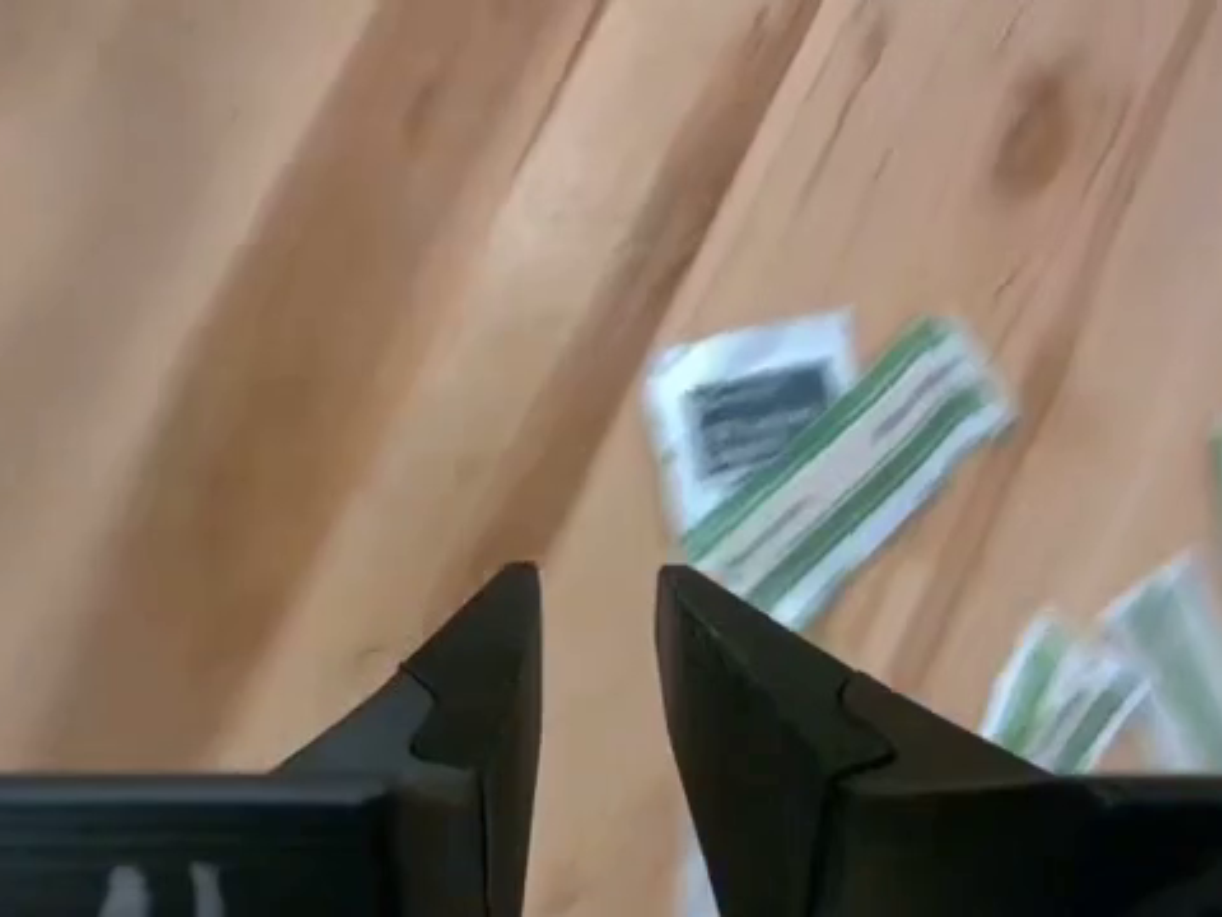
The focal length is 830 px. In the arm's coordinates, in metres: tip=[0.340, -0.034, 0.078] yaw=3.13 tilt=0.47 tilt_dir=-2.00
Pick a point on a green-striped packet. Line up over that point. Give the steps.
Green-striped packet: pixel (1162, 620)
Going straight down, the gripper lands at: (508, 578)
Error right in the picture ≈ 0.175 m
Error up in the picture ≈ -0.013 m
Picture right, in the arm's axes = (cos(yaw), sin(yaw)) = (cos(3.13), sin(3.13)) = (-1.000, 0.012)
Picture up, in the arm's axes = (-sin(yaw), cos(yaw)) = (-0.012, -1.000)
Move = error right * picture right + error up * picture up = 0.175 * (-1.000, 0.012) + (-0.013) * (-0.012, -1.000) = (-0.175, 0.015) m
Goal = tip + move = (0.340, -0.034) + (-0.175, 0.015) = (0.165, -0.019) m
Distance to move = sqrt((-0.175)^2 + 0.015^2) = 0.176 m
Lined up to begin with (within 0.02 m)? 0.176 >= 0.02, so no
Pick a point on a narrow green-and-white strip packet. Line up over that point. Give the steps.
Narrow green-and-white strip packet: pixel (1070, 691)
Going straight down, the gripper lands at: (508, 578)
Error right in the picture ≈ 0.147 m
Error up in the picture ≈ -0.031 m
Picture right, in the arm's axes = (cos(yaw), sin(yaw)) = (cos(3.13), sin(3.13)) = (-1.000, 0.012)
Picture up, in the arm's axes = (-sin(yaw), cos(yaw)) = (-0.012, -1.000)
Move = error right * picture right + error up * picture up = 0.147 * (-1.000, 0.012) + (-0.031) * (-0.012, -1.000) = (-0.147, 0.033) m
Goal = tip + move = (0.340, -0.034) + (-0.147, 0.033) = (0.193, -0.001) m
Distance to move = sqrt((-0.147)^2 + 0.033^2) = 0.151 m
Lined up to begin with (within 0.02 m)? 0.151 >= 0.02, so no
